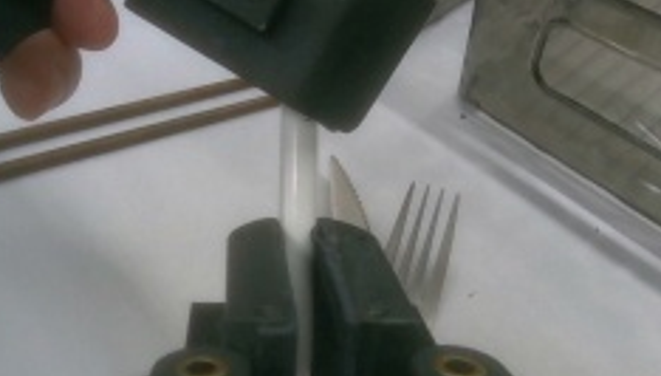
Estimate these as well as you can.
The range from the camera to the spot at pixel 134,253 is 24.1 centimeters.
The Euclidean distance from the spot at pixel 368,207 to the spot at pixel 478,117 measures 6.8 centimeters.
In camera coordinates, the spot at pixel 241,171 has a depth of 26.6 centimeters.
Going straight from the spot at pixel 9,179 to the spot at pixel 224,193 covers 10.2 centimeters.
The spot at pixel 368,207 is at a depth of 25.3 centimeters.
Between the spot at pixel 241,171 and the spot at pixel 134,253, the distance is 5.8 centimeters.
